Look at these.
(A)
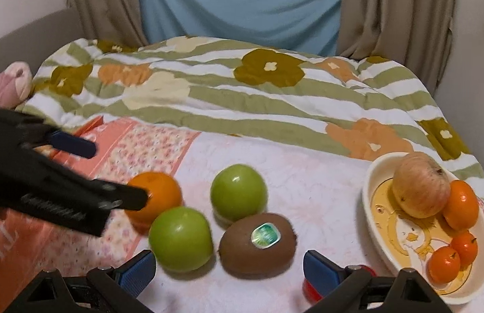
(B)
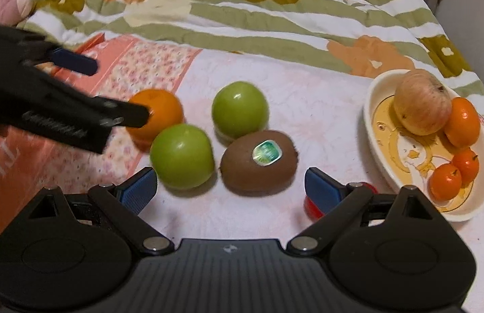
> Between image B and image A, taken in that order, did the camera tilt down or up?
Up.
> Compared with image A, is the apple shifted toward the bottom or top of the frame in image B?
Top.
